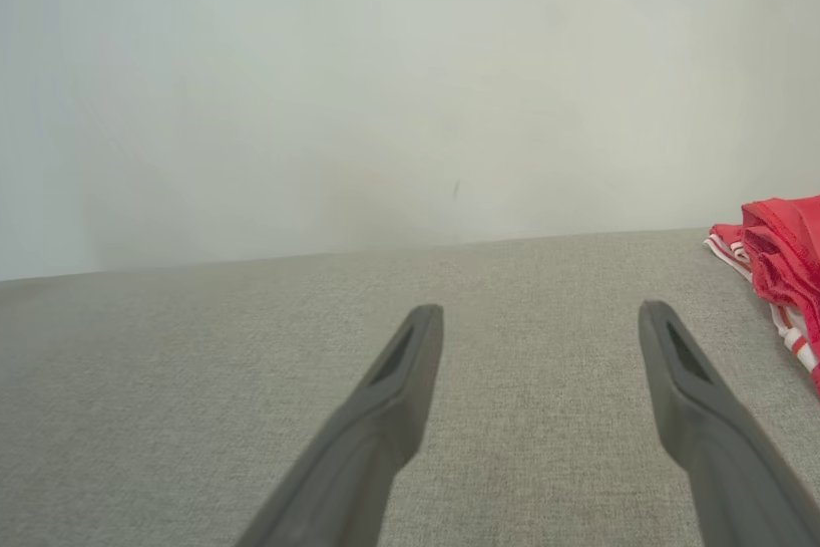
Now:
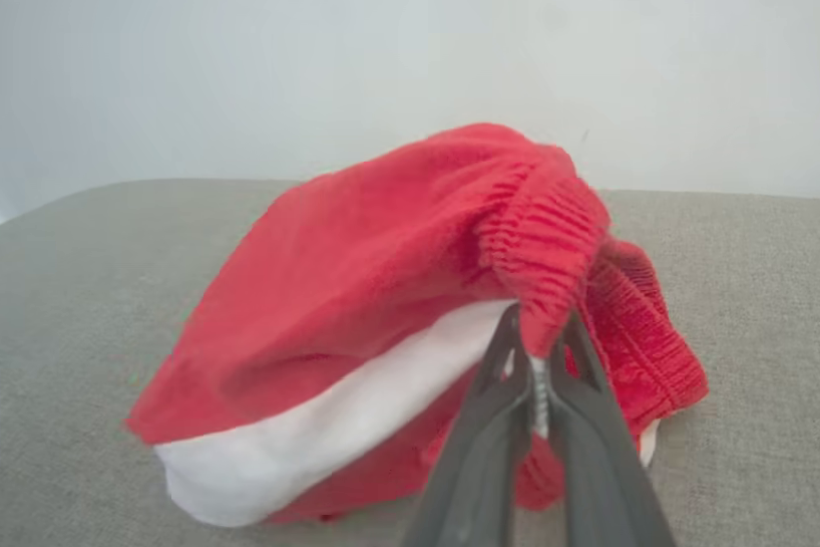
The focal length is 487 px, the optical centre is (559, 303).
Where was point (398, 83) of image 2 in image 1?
[253, 156]
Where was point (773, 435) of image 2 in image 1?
[617, 470]
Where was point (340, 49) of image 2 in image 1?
[185, 127]
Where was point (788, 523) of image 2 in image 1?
out of view
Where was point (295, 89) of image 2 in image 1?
[140, 172]
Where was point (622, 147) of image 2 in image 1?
[491, 198]
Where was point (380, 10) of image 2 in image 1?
[224, 85]
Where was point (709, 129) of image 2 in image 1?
[570, 175]
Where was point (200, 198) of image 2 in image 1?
[27, 301]
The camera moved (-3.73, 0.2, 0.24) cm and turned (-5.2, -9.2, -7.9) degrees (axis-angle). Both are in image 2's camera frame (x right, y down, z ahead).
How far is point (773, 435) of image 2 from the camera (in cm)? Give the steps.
Same point in image 1: (617, 470)
Lens distortion: small
Corrected for the turn = (617, 470) rotated by (5.2, 9.2, 7.9) degrees = (675, 438)
Shift in x = 675 - 773 = -98 px
Pixels from centre = 675 - 559 = 116 px
Depth = (focal length × move right - pixels from centre × move ahead) / shift = (487 × (-3.73) - 116 × 0.24) / (-98) = (-1816.51 - 27.84) / (-98) = -1844.35 / (-98) = 18.8 cm
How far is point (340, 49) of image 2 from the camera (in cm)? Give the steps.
Same point in image 1: (185, 127)
Lens distortion: too large to triangulate
Estimated depth ≈ 54.9 cm
